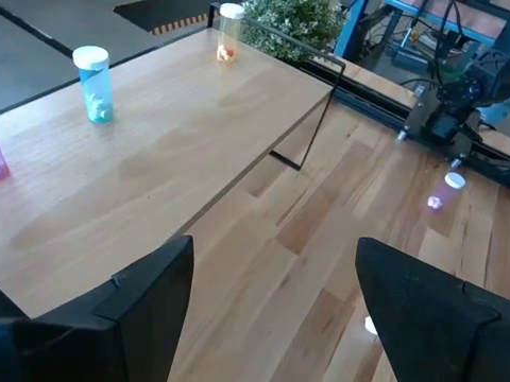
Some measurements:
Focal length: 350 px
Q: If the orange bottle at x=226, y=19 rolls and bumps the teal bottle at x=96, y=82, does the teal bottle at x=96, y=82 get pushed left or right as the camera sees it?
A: left
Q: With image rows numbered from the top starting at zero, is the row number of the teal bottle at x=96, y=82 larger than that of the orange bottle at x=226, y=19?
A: yes
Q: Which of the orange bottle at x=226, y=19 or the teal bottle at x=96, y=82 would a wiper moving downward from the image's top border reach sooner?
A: the orange bottle
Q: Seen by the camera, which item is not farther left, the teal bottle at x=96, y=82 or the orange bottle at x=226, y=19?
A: the orange bottle
